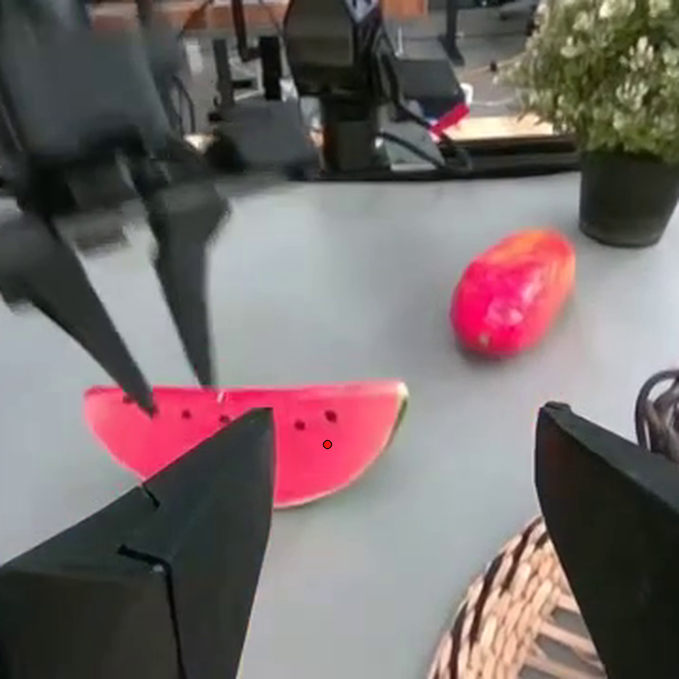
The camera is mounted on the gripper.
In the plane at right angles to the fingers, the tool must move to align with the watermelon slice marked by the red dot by 26 millimetres to the left and 89 millimetres down.
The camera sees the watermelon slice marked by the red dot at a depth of 279 millimetres.
